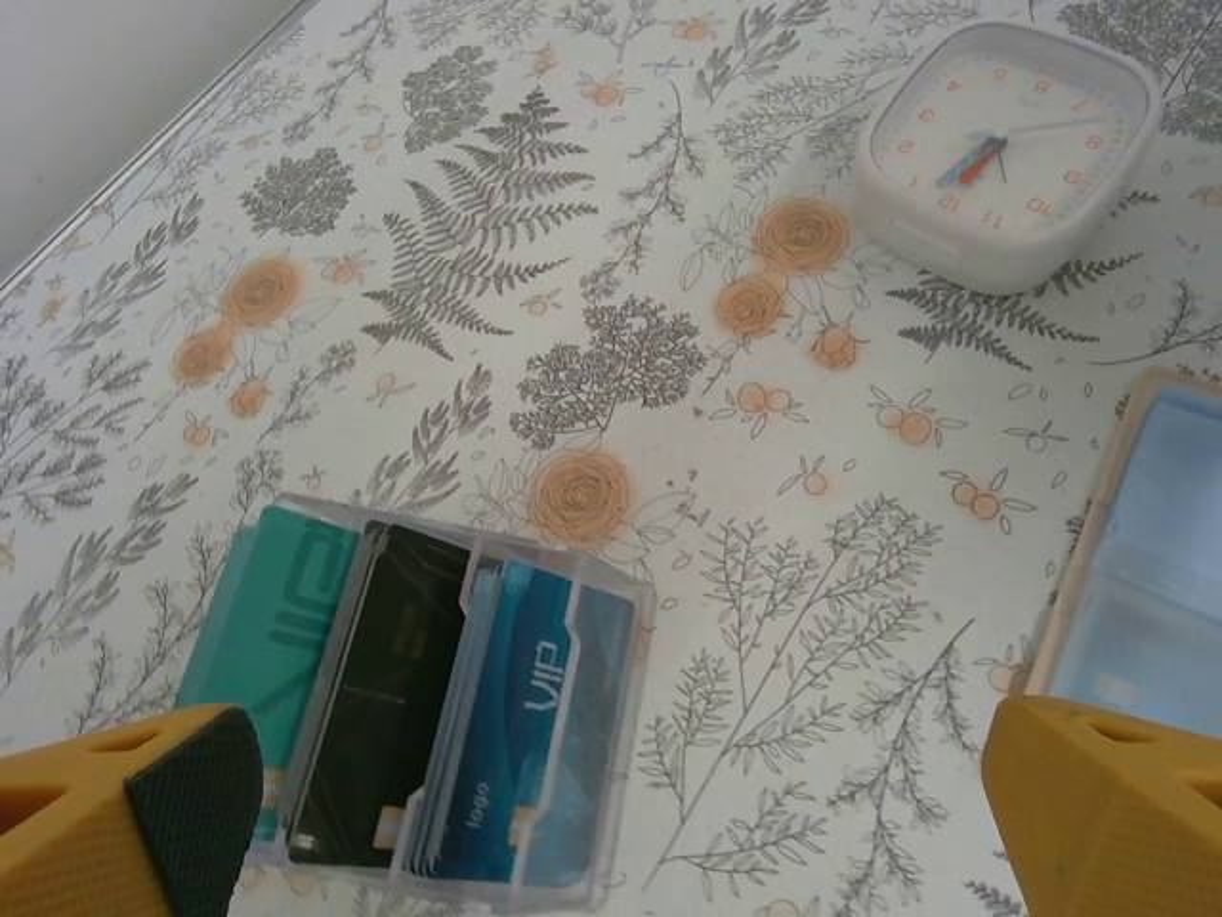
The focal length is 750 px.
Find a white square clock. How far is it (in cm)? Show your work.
Location: (1007, 144)
Edge pixels: (931, 272), (1061, 36)
Span in the image = √((1061 − 931)² + (272 − 36)²) = 269 px
True span ≈ 9.7 cm
Depth = focal length × true span / span in the image = 750 × 9.7 / 269 = 27.0 cm
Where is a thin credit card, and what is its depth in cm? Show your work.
Location: (379, 730)
Edge pixels: (338, 864), (438, 541)
Span in the image = √((438 − 338)² + (864 − 541)²) = 338 px
True span ≈ 9.4 cm
Depth = focal length × true span / span in the image = 750 × 9.4 / 338 = 20.9 cm
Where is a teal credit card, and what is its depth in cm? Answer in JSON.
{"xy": [256, 658], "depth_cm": 22.1}
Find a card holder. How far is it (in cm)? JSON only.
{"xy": [562, 797], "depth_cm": 22.9}
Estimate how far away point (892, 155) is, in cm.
29.2
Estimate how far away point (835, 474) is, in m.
0.28
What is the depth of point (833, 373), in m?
0.29
